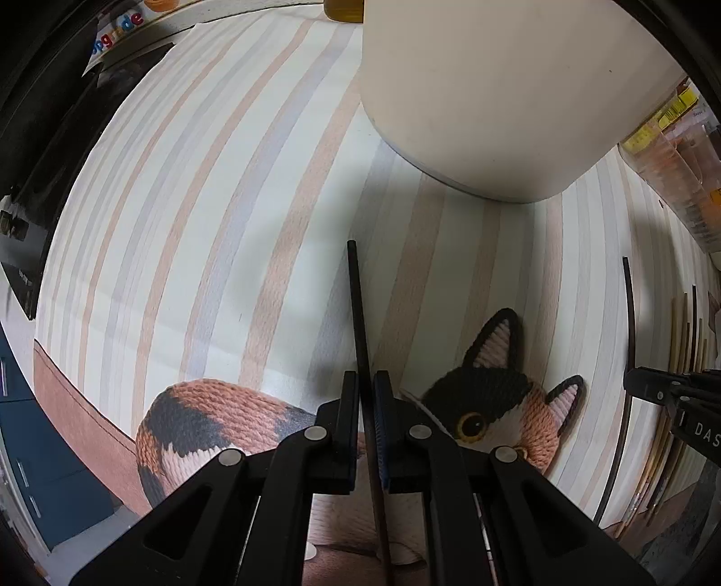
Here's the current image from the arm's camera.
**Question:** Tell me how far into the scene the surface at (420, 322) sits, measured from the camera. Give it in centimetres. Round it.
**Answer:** The surface at (420, 322) sits about 14 cm away.

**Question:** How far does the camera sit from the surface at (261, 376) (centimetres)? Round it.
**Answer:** Around 13 cm.

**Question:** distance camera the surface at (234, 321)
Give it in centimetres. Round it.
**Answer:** Approximately 14 cm.

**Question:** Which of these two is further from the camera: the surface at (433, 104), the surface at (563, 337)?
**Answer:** The surface at (563, 337) is deeper.

